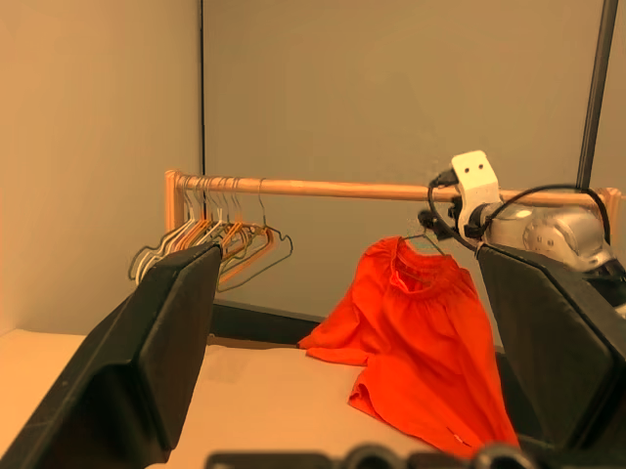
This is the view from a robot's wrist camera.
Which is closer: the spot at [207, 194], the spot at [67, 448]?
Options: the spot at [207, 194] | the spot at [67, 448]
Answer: the spot at [67, 448]
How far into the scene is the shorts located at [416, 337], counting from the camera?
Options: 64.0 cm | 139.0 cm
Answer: 64.0 cm
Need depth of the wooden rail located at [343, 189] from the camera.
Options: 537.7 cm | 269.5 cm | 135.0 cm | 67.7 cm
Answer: 67.7 cm
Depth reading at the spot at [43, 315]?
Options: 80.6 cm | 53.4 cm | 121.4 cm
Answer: 80.6 cm
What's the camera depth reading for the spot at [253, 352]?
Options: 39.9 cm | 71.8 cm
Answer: 71.8 cm
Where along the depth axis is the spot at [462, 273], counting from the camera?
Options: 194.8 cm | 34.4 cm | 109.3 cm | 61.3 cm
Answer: 61.3 cm
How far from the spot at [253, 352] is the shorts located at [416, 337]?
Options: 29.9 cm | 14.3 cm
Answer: 29.9 cm
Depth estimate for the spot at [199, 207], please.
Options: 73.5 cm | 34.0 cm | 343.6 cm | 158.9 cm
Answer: 73.5 cm
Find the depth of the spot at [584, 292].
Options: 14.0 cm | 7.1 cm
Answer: 7.1 cm
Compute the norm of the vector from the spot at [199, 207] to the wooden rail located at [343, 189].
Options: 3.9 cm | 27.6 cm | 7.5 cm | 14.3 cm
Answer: 27.6 cm
